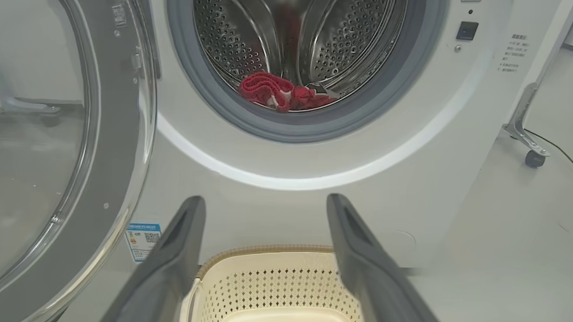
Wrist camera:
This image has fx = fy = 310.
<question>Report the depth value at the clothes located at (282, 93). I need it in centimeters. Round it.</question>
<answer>47 centimeters.</answer>
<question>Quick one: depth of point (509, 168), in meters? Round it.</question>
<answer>0.98 meters.</answer>
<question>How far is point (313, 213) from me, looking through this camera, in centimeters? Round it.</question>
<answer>49 centimeters.</answer>
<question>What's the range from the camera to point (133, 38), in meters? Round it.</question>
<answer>0.21 meters.</answer>
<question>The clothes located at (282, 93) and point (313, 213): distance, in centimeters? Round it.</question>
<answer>19 centimeters.</answer>
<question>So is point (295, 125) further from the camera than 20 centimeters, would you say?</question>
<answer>Yes.</answer>
